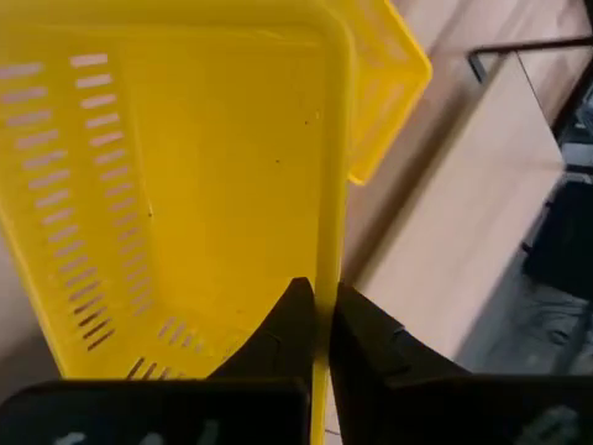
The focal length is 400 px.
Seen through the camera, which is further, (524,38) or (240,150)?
(524,38)

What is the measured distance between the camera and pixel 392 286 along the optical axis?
38.7cm

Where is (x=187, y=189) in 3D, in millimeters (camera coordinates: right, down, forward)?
(-46, -14, 166)

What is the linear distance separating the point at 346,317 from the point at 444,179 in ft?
1.100

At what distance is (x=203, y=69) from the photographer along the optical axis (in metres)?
0.140

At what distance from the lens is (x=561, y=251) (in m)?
2.153

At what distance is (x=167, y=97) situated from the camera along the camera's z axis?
0.150 metres

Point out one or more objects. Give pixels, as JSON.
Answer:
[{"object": "yellow basket", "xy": [162, 186]}]

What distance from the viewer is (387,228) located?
423 millimetres

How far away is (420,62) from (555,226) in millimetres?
2314

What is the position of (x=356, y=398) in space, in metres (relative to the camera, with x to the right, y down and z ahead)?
(0.011, 0.033, 0.074)

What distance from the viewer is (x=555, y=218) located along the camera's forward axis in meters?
2.223

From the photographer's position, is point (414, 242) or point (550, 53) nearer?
point (414, 242)

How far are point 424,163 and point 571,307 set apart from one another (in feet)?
8.670

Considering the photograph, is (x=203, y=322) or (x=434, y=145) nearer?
(x=203, y=322)

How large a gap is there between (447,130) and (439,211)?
0.325 feet

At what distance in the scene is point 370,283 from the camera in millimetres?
368

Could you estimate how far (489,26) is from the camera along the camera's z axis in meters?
0.424
